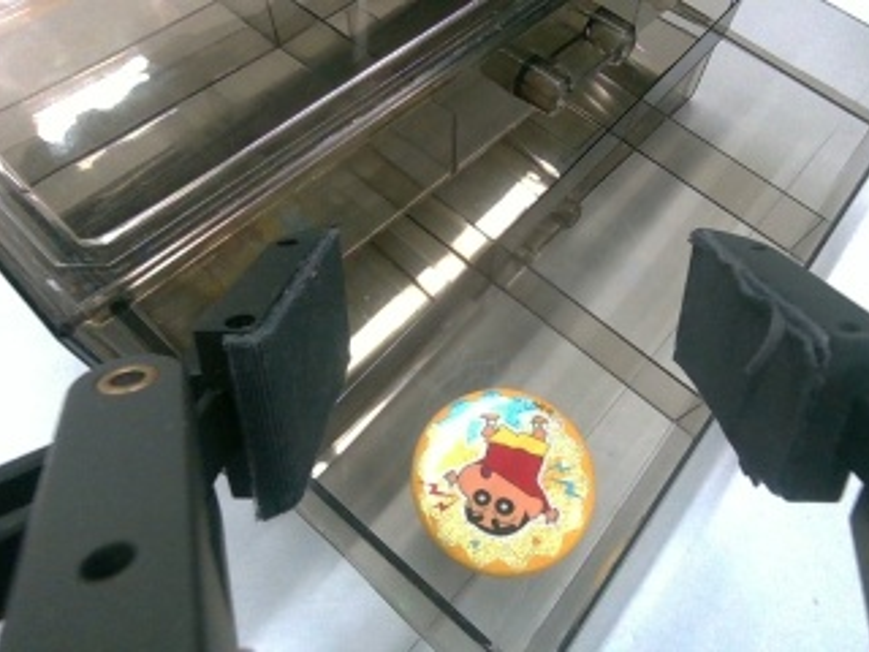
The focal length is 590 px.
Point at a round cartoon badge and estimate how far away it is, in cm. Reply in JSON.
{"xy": [501, 468], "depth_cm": 13.8}
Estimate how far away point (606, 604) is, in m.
0.161
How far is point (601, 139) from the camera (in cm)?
24.1
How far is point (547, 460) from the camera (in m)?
0.139
